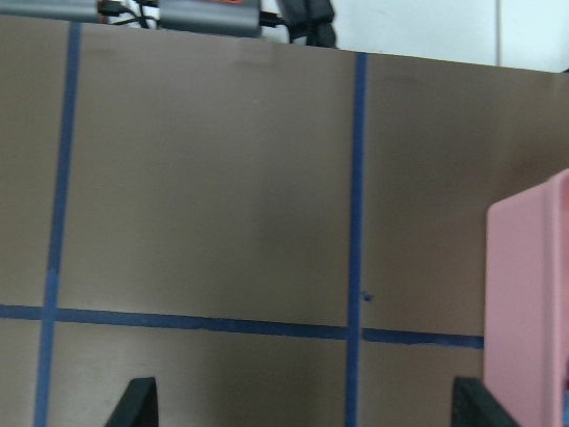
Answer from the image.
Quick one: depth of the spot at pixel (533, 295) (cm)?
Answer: 32.8 centimeters
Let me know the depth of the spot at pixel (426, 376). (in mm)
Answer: 396 millimeters
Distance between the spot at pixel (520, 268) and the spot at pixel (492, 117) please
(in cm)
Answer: 14.5 centimeters
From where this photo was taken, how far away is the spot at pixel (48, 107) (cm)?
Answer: 38.7 centimeters
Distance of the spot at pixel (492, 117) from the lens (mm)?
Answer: 424 millimeters
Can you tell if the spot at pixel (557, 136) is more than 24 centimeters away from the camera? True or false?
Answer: true
